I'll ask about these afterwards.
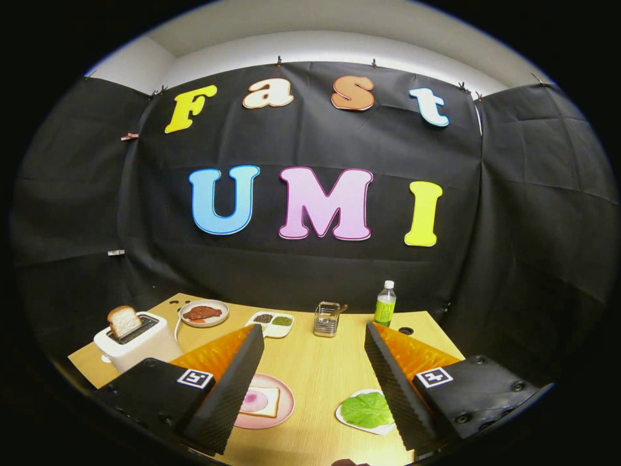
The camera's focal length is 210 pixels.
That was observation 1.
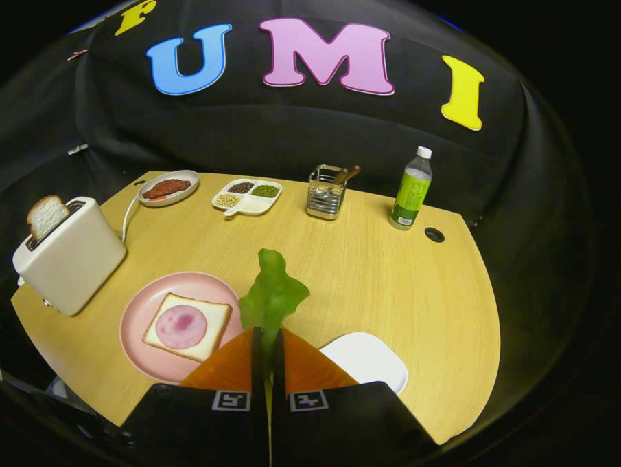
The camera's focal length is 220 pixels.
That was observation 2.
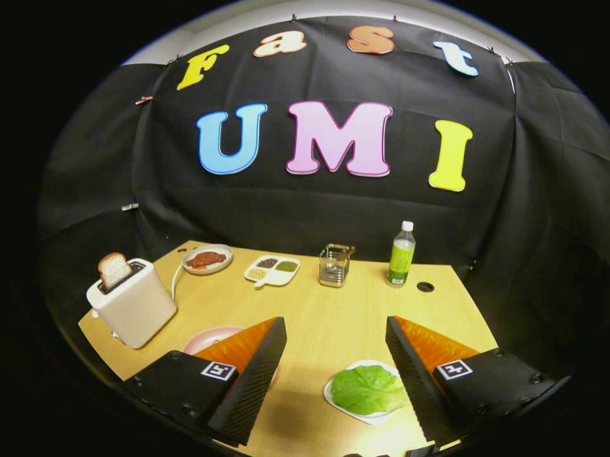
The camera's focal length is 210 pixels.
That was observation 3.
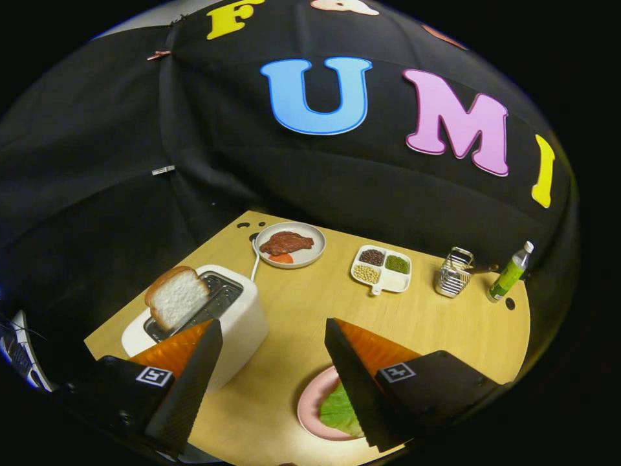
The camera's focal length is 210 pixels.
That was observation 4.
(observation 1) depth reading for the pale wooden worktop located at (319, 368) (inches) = 17.8
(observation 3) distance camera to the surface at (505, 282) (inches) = 22.7
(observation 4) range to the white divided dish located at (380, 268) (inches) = 20.9
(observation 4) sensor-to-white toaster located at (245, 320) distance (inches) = 10.0
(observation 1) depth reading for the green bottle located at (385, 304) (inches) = 23.2
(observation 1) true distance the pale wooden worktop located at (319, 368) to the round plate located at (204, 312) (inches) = 19.7
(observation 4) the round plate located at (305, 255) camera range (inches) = 23.3
